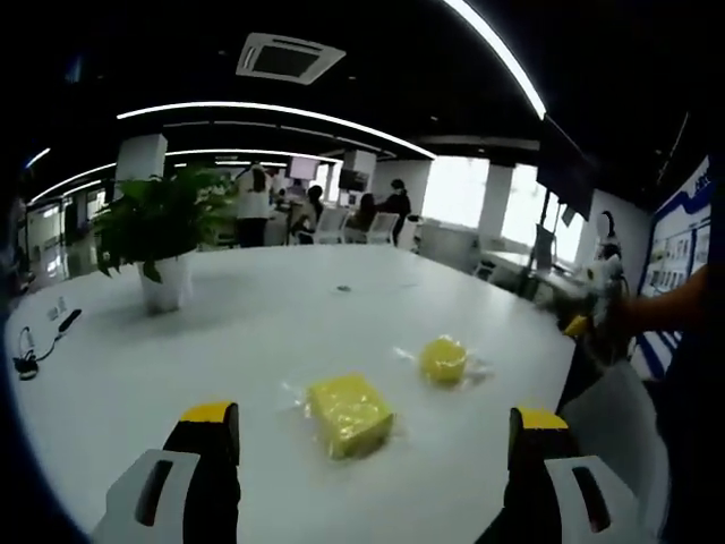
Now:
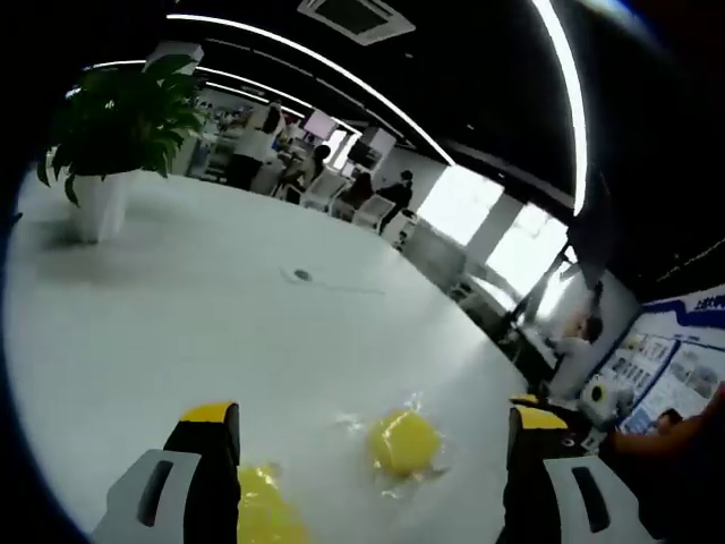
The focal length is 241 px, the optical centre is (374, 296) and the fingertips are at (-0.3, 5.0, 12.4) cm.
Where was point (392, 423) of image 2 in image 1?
[432, 346]
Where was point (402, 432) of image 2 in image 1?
[439, 350]
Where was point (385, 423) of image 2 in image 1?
[427, 347]
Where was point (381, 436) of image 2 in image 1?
[427, 358]
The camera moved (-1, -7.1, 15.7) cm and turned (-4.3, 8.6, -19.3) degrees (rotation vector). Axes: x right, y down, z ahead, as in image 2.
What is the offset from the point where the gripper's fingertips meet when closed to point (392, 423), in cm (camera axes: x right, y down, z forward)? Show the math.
Same point in image 1: (432, 346)
Lens distortion: too large to triangulate
Depth by eye: about 24.4 cm
Right of the camera: about 2.0 cm
Down from the camera: about 14.2 cm
Offset = (right, down, depth) - fingertips = (2.0, 14.2, 24.4) - (-0.3, 5.0, 12.4) = (2.3, 9.2, 12.0) cm
Between the fingers? no
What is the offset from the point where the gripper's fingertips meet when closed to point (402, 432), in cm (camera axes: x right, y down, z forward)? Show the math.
Same point in image 1: (439, 350)
Lens distortion: too large to triangulate
Depth by eye: about 23.9 cm
Right of the camera: about 3.1 cm
Down from the camera: about 15.3 cm
Offset = (right, down, depth) - fingertips = (3.1, 15.3, 23.9) - (-0.3, 5.0, 12.4) = (3.4, 10.3, 11.5) cm
Between the fingers? no
